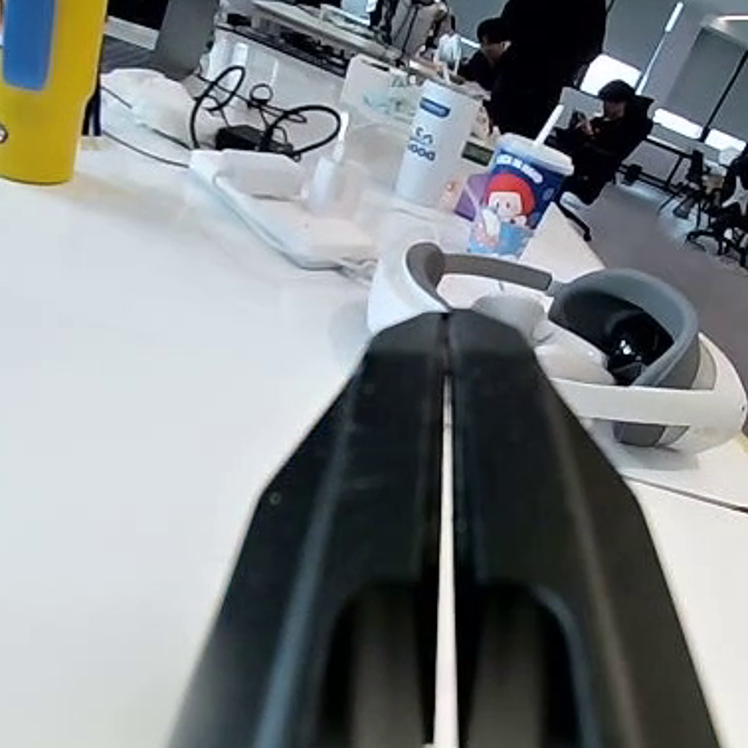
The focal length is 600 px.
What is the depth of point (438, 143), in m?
0.841
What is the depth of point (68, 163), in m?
0.508
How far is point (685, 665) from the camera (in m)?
0.052
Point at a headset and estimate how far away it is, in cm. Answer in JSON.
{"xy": [644, 384], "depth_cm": 41.1}
